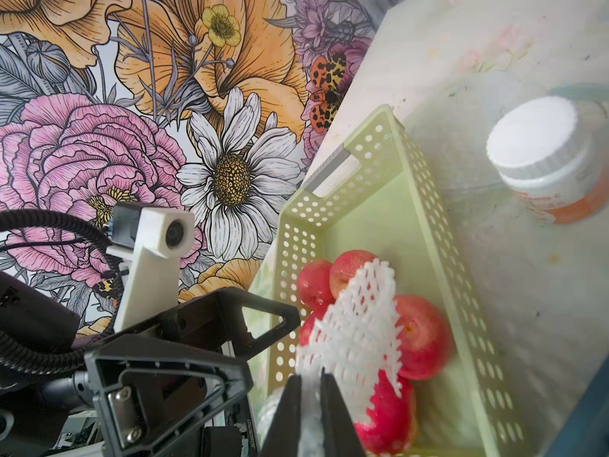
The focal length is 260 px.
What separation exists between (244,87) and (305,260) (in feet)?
1.148

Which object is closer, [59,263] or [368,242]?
[368,242]

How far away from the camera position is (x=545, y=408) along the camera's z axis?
15.3 cm

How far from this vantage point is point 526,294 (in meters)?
0.182

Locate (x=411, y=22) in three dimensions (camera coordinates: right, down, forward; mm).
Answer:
(179, -318, 434)

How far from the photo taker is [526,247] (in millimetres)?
192

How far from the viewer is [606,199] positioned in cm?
16.3

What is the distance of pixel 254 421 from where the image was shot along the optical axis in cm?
37.7

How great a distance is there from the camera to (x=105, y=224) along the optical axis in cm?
50.3

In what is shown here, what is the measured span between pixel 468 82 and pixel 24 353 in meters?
0.442

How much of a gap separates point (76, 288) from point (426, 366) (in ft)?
2.108

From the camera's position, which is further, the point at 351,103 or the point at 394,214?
the point at 351,103

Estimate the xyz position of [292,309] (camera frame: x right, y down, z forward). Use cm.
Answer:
(-1.0, 6.9, 22.8)

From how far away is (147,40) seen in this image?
1.459ft

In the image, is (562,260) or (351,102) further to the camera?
(351,102)

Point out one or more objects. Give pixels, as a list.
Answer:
- empty white foam net (355, 328)

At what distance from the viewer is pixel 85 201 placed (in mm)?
482

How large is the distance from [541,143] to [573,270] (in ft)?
0.298
